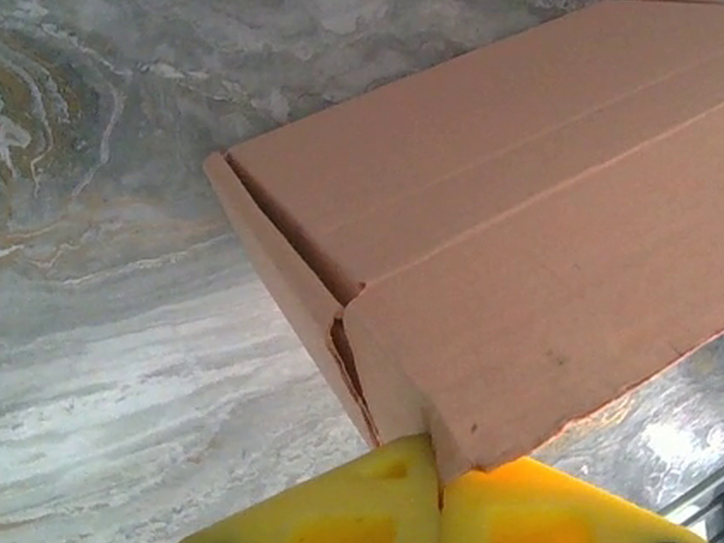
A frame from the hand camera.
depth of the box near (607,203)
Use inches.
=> Roughly 4.3 in.
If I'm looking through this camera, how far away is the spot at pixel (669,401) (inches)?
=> Roughly 12.3 in.
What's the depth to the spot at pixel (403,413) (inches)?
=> Roughly 4.0 in.
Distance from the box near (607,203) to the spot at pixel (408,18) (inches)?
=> Roughly 4.5 in.
